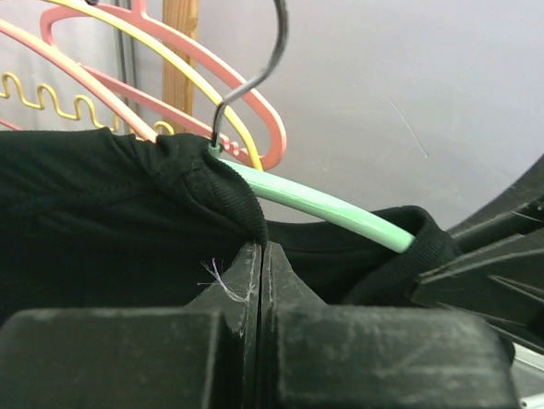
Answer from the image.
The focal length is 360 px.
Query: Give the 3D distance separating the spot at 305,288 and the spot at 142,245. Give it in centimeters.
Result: 9.2
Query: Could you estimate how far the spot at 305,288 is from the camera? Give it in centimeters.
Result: 9.4
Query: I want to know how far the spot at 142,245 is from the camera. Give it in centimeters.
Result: 15.8
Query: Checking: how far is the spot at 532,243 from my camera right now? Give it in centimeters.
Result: 16.2
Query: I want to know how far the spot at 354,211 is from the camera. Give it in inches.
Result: 6.1
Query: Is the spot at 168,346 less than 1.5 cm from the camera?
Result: No
